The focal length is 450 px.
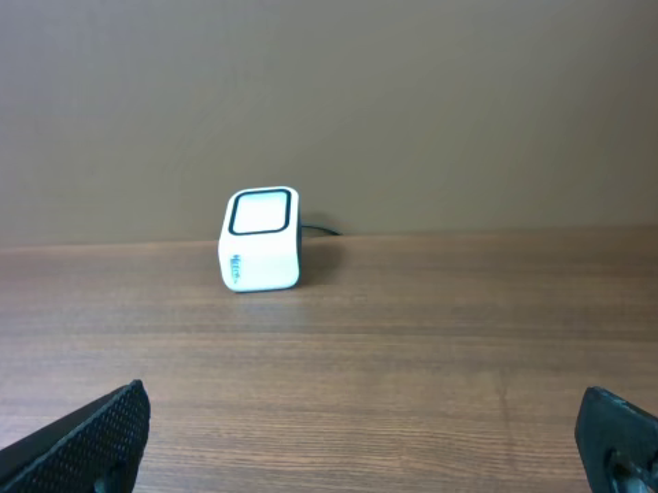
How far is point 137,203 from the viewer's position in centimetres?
67.9

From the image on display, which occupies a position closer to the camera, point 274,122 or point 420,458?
point 420,458

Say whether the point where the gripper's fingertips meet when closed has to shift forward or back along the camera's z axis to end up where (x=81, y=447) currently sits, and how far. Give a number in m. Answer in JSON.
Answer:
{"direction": "back", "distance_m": 0.018}

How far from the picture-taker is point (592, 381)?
0.34 metres

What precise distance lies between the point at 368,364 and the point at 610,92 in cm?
43.6

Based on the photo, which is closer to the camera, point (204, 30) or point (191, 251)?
point (204, 30)

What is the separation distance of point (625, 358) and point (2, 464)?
0.42 m

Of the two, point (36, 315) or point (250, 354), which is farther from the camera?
point (36, 315)

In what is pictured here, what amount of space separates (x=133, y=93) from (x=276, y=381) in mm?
442

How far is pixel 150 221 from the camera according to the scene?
688 mm

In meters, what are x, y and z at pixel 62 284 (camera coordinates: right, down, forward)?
(-0.347, 0.049, 0.605)

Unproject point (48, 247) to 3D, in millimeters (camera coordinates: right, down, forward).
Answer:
(-437, 1, 727)

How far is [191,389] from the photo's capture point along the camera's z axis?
0.39 metres

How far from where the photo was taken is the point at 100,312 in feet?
1.72

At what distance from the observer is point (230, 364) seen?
1.353 feet

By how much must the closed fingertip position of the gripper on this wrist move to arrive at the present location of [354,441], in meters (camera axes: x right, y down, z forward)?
(0.011, 0.105, 0.222)

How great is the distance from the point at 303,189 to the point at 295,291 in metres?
0.17

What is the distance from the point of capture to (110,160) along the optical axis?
2.148 feet

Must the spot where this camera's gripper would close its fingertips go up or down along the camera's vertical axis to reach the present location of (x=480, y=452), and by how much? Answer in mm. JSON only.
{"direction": "down", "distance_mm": 105}

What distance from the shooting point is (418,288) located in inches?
19.42

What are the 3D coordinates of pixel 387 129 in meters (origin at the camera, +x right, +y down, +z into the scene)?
(0.076, -0.152, 0.571)

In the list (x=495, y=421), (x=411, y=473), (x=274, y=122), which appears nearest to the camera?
(x=411, y=473)

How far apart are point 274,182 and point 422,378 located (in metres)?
0.36

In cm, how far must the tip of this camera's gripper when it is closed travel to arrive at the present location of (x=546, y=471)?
24.9

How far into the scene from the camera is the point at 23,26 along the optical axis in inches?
23.24

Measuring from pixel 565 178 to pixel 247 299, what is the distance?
43.1 centimetres

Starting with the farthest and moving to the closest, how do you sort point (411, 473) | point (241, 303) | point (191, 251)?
point (191, 251)
point (241, 303)
point (411, 473)
